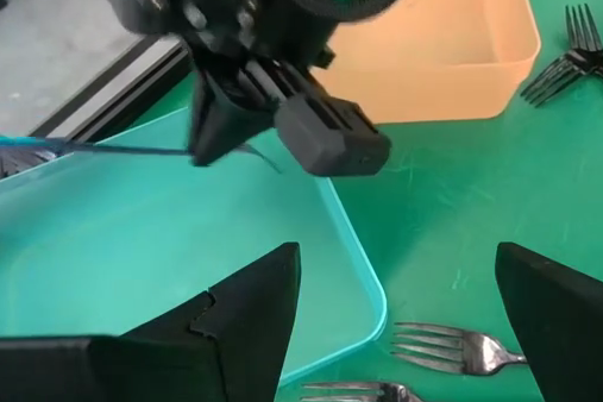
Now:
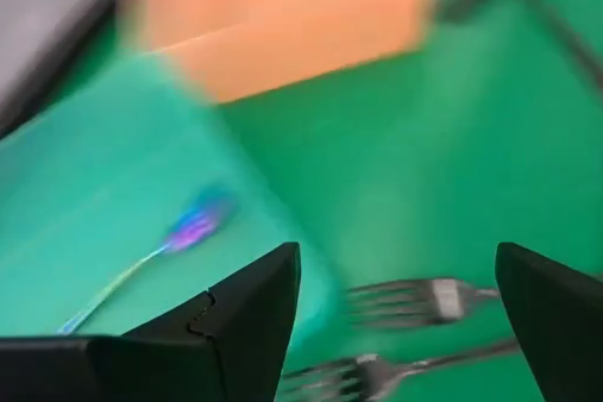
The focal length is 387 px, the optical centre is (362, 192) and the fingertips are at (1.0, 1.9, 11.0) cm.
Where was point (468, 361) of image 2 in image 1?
out of view
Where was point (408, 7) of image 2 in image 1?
[514, 86]
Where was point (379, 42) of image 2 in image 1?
[477, 107]
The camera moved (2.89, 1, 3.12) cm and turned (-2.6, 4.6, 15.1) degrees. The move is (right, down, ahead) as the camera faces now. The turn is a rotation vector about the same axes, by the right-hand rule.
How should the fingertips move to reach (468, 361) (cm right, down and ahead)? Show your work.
In image 1: out of view, so can't triangulate
Estimated depth ≈ 19.8 cm
Right of the camera = (x - centre x) × depth / focal length = (468 - 362) × 19.8 / 387 = 5.4 cm
Down from the camera = (y - centre y) × depth / focal length = (361 - 192) × 19.8 / 387 = 8.6 cm
From the fingertips = (right, down, depth) - fingertips = (5.4, 8.6, 19.8) - (1.0, 1.9, 11.0) = (4.4, 6.7, 8.8) cm
Is that point where the fingertips would close? no
